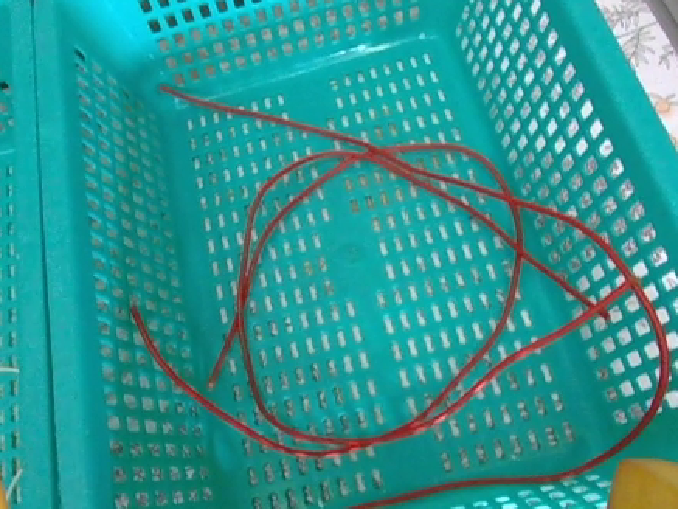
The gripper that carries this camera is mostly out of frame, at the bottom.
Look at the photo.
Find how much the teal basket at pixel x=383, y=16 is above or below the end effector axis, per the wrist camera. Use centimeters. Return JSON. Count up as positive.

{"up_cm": 5.1}

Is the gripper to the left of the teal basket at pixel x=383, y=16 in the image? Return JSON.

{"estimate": true}

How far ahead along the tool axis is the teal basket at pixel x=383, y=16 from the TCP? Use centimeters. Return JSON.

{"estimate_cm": 34.8}

